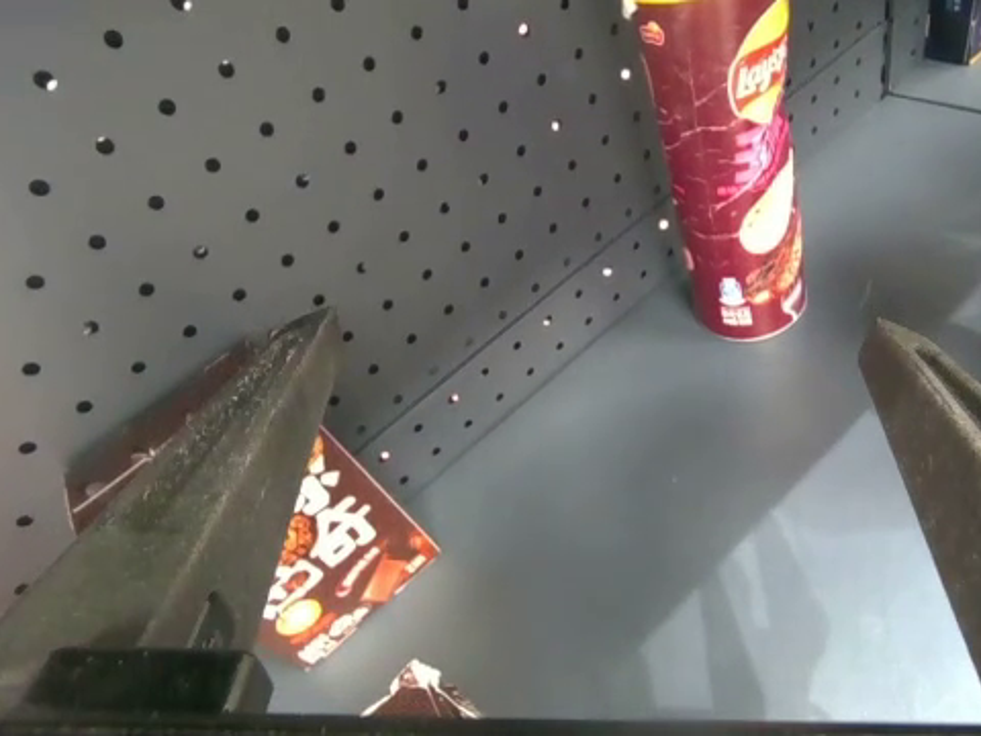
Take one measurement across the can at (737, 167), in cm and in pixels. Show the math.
Physical size ≈ 6.2 cm
Opposite edges: (671, 172), (793, 164)
Size in the image = √((793 - 671)² + (172 - 164)²) = 122 px
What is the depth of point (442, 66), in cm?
29.9
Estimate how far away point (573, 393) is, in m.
0.403
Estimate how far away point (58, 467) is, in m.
0.272
